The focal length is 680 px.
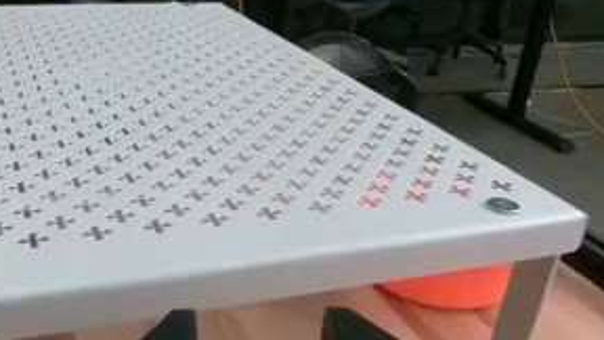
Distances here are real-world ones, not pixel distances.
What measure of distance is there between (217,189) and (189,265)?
0.143 ft

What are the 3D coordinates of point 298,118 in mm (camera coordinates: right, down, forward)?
(-2, -19, 267)

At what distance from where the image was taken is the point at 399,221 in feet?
0.631

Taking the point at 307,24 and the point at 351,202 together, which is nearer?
the point at 351,202

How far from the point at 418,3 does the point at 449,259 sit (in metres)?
3.604

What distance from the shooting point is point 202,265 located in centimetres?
15.9

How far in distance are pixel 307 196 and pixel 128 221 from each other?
0.179ft

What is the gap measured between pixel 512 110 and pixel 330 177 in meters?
3.462

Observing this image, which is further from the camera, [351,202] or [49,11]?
[49,11]

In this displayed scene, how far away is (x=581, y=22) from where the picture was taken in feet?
16.502

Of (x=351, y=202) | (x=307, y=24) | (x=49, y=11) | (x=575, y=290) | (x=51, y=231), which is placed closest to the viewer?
(x=51, y=231)

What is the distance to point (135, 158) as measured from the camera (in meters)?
0.214

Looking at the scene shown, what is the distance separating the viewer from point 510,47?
3.973 m

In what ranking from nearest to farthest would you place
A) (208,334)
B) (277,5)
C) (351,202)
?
(351,202)
(208,334)
(277,5)

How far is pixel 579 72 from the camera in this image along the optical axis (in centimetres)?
451.1

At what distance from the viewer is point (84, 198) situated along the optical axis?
18.4 centimetres

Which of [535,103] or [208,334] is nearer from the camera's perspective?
[208,334]

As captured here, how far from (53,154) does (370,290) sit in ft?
0.800

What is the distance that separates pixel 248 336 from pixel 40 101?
16.7 centimetres

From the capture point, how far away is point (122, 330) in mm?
345

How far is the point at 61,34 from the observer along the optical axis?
34.9 centimetres

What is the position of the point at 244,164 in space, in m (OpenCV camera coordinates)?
(-0.019, -0.002, 0.219)

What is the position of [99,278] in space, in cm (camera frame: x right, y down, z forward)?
(-4.6, 2.4, 14.8)
